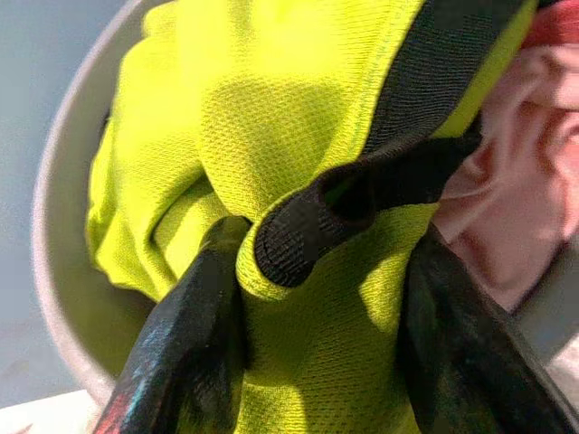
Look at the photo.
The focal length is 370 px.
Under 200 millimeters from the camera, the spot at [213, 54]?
Yes.
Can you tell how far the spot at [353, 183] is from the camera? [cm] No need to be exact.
About 7 centimeters.
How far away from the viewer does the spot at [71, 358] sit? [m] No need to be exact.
About 0.16 meters.
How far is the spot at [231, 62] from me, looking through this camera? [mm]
About 93 millimeters.
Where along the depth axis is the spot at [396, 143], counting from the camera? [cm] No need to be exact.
About 7 centimeters.
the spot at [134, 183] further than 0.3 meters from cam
No.
